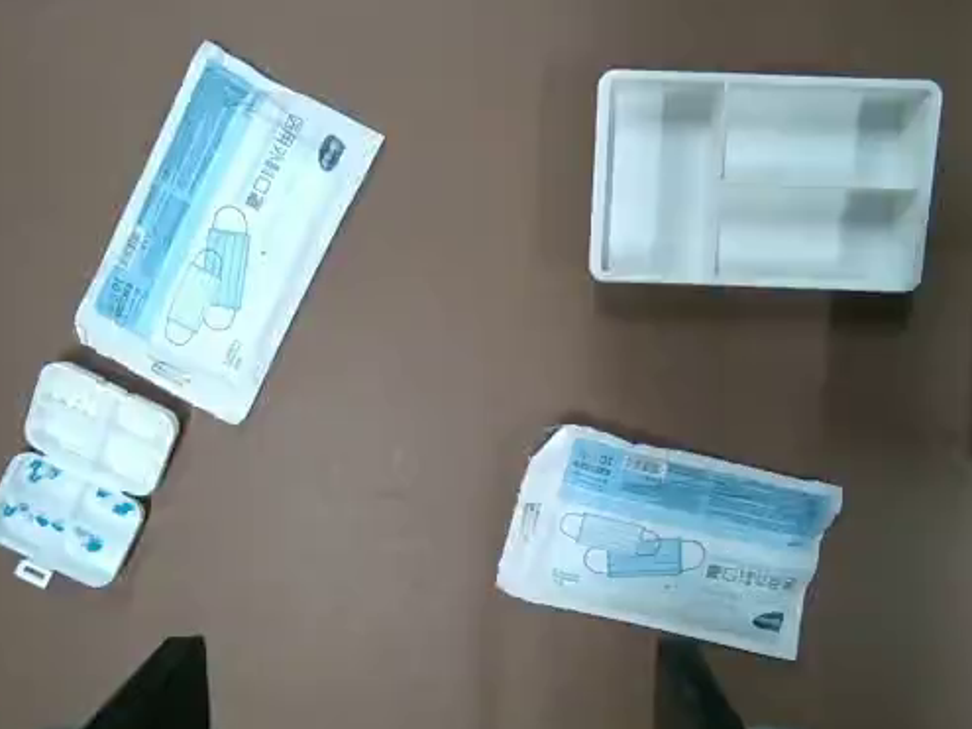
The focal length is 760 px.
[request] In terms of actual size, which is smaller: the lid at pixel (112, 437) or the blue-white printed pack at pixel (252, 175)?
[A] the blue-white printed pack
[B] the lid
[reply] B
[request] which way would the lid have to go, left or right, to be in the middle of the frame horizontally?
[A] right
[B] left
[reply] A
[request] Which vertical direction in the frame gets the lid over to the blue-white printed pack?
[A] up
[B] down
[reply] A
